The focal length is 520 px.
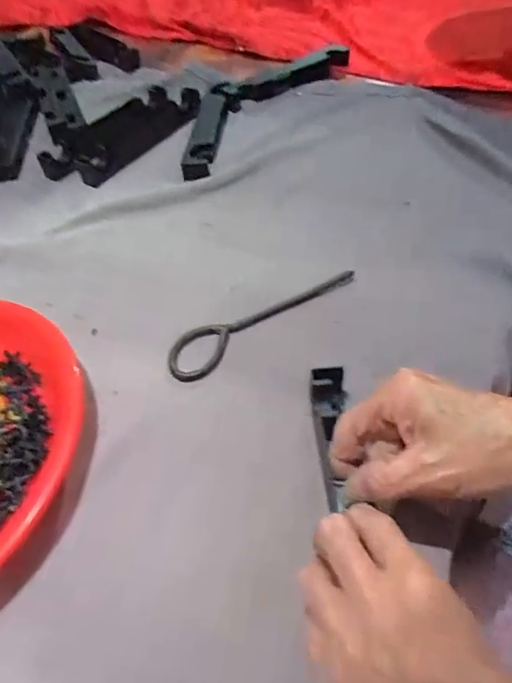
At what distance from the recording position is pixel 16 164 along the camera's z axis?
1.958ft

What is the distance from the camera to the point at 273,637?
311 millimetres

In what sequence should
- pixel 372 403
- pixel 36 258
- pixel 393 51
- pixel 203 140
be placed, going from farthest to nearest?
pixel 393 51 → pixel 203 140 → pixel 36 258 → pixel 372 403

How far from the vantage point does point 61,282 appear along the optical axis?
479 millimetres

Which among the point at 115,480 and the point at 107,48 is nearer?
the point at 115,480

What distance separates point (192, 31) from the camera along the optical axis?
0.831 metres

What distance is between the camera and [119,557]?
13.05 inches

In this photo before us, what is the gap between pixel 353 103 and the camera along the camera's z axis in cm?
64.9

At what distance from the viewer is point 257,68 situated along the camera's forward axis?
722 millimetres

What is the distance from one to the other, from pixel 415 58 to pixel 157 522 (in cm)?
72.1

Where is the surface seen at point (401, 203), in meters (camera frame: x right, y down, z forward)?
(0.149, -0.144, 0.525)

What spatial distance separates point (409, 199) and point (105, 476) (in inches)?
15.40

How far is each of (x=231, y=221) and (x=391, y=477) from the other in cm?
32.2

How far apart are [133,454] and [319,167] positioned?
0.366 meters

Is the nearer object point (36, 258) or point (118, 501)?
point (118, 501)

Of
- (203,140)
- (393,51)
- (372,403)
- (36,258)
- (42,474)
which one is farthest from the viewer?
(393,51)

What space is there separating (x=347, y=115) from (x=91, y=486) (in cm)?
52.7

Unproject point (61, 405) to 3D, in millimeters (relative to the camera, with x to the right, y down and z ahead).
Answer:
(-144, 45, 382)

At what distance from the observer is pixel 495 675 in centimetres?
21.9

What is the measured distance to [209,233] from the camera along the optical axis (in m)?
0.518

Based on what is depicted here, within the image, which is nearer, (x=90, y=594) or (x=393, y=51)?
(x=90, y=594)

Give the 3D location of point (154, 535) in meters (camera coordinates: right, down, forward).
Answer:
(-0.066, 0.123, 0.342)
